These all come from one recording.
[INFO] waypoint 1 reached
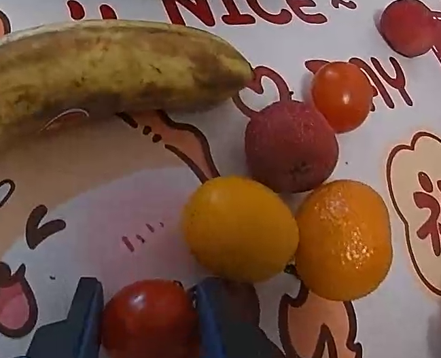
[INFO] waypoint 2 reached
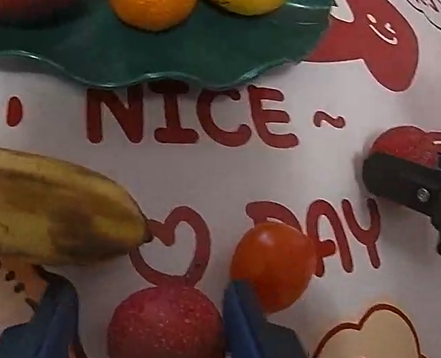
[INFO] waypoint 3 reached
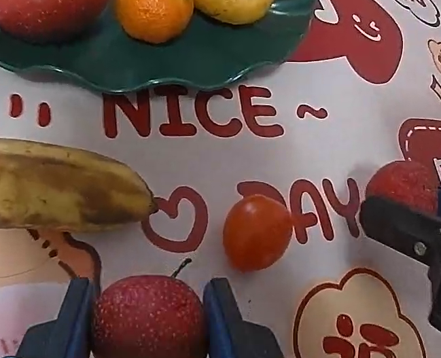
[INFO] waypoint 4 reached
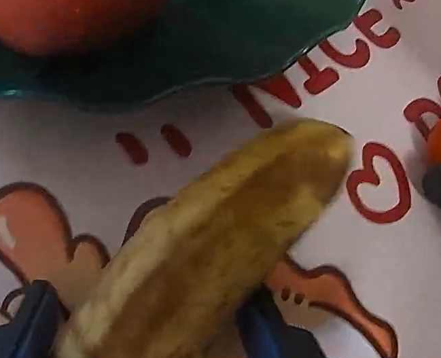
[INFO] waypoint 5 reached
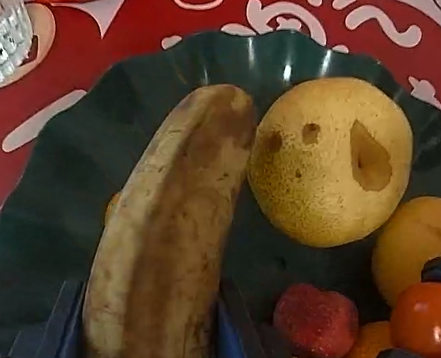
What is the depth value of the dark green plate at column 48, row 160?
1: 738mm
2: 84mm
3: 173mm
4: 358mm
3
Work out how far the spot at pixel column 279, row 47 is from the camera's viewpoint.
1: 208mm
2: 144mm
1
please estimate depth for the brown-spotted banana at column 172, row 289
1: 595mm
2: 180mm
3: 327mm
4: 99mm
4
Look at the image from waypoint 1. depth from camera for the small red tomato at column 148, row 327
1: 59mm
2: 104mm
2
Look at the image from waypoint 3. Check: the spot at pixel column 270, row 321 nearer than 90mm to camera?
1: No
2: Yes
1
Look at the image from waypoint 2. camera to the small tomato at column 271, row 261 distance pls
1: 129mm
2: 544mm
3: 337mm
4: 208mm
1
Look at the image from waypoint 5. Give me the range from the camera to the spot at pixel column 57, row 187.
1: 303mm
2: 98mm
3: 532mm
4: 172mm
4
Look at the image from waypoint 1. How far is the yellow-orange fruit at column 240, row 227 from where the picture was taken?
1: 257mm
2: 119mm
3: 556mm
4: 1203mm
2
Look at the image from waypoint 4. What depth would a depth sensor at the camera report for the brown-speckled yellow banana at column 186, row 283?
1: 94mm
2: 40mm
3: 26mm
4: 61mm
1
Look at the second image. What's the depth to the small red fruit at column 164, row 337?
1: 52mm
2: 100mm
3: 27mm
2
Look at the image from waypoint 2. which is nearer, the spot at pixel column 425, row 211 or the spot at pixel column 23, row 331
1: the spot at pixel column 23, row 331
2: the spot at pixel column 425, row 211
1
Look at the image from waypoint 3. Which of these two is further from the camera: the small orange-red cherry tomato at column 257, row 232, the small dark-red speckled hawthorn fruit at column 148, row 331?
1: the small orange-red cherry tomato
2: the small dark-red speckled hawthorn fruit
1
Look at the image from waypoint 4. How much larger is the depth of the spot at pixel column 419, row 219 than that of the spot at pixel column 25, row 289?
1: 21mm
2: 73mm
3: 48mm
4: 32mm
4
